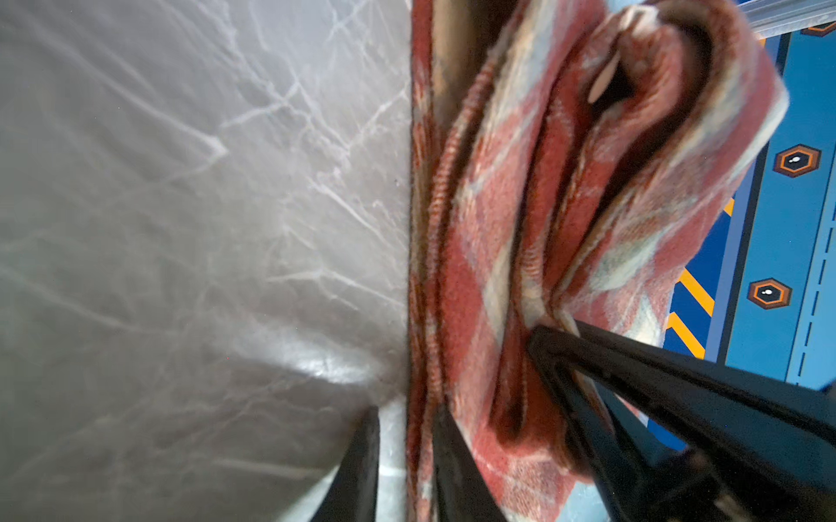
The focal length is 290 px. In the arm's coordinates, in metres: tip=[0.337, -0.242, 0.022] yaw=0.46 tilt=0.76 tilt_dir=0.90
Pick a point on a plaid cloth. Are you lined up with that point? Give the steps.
Plaid cloth: at (616, 120)
Going straight down, the gripper lands at: (386, 408)
Offset right in the picture ≈ 0.056 m
Offset up in the picture ≈ 0.089 m
Picture right, in the arm's axes = (cos(yaw), sin(yaw)) = (cos(0.46), sin(0.46)) = (0.896, 0.444)
Picture up, in the arm's axes = (-sin(yaw), cos(yaw)) = (-0.444, 0.896)
Move = offset right * picture right + offset up * picture up = 0.056 * (0.896, 0.444) + 0.089 * (-0.444, 0.896) = (0.011, 0.105) m
Goal = tip + move = (0.337, -0.242) + (0.011, 0.105) = (0.348, -0.137) m
Length of the move = sqrt(0.011^2 + 0.105^2) = 0.106 m
Lined up (within 0.02 m)? 0.106 >= 0.02, so no
